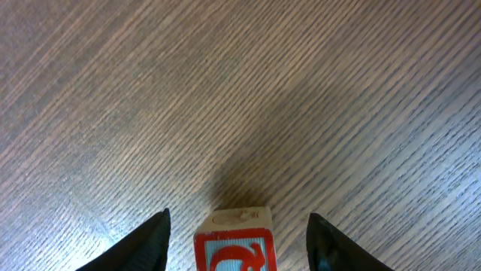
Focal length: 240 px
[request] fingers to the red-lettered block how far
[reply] 0.009 metres.
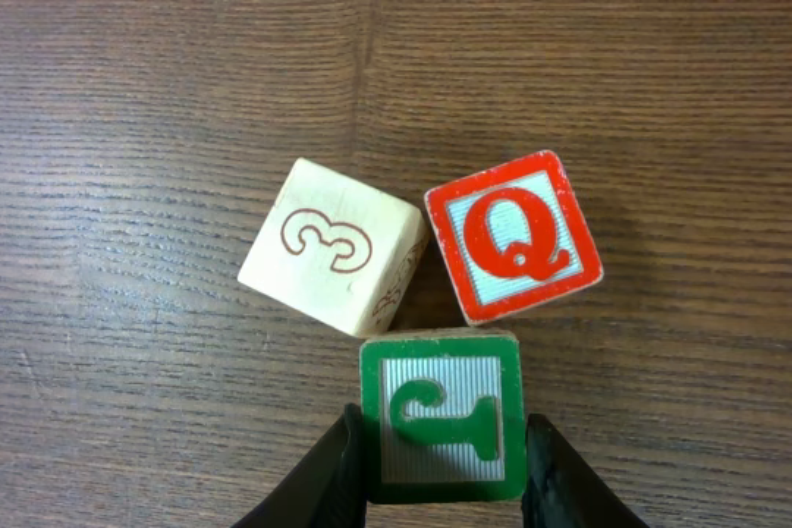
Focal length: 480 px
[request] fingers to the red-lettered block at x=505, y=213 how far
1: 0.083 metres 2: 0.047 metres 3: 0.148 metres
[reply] 2
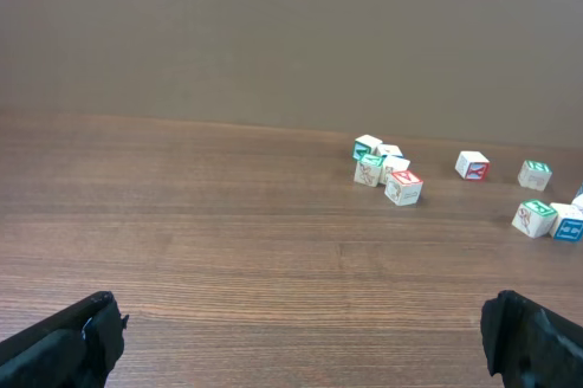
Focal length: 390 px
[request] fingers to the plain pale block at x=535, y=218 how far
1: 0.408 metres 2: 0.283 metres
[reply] 1
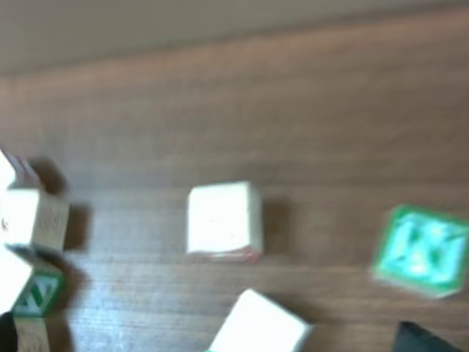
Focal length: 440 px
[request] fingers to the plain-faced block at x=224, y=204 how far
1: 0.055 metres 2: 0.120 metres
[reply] 2
